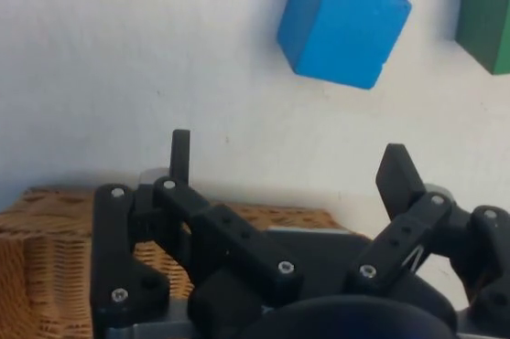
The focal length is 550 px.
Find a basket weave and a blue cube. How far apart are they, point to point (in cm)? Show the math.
Basket weave: at (22, 258), depth ≈ 41.3 cm
Blue cube: at (340, 41), depth ≈ 28.9 cm
Offset in the image plane ≈ 23.9 cm
Depth offset = 41.3 − 28.9 = 12.4 cm
Distance = √(offset in the image plane² + depth offset²) = √(23.9² + 12.4²) = 26.9 cm
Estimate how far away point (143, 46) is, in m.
0.33
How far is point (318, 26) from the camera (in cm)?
28.3
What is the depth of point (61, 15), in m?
0.32
